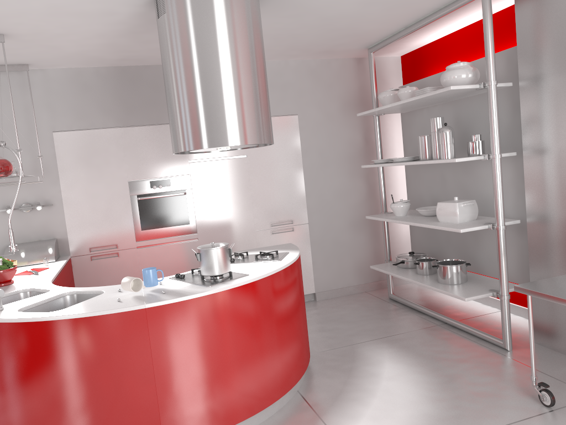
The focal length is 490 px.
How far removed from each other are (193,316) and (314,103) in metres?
3.27

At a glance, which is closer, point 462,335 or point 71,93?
point 462,335

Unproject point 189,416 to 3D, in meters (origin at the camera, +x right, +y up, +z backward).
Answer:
(-0.50, -1.08, -2.61)

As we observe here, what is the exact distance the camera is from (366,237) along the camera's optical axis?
5.54 meters

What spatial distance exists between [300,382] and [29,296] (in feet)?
6.24

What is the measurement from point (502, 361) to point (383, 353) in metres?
0.83

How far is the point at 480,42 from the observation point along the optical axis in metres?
4.33

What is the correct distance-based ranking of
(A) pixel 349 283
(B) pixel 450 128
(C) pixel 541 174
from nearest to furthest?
(C) pixel 541 174 < (B) pixel 450 128 < (A) pixel 349 283

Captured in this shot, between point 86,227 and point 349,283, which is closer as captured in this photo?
point 86,227

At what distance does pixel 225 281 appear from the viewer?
280 centimetres

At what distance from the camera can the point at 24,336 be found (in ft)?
8.14

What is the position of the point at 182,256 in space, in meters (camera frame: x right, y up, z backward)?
(-1.01, -0.44, -4.92)

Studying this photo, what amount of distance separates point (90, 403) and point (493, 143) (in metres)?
3.01

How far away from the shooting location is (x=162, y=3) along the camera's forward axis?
9.35 ft

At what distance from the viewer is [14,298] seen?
3173mm

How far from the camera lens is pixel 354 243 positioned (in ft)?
18.0

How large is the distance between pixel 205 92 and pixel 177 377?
5.15ft

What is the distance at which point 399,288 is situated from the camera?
18.2ft

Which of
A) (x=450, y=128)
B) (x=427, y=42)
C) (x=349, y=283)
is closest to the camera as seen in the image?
(x=450, y=128)

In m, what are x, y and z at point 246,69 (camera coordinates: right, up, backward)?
(-0.21, 0.83, -2.86)

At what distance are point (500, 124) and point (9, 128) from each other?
4183 mm

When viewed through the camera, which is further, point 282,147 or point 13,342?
point 282,147

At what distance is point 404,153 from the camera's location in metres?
5.17
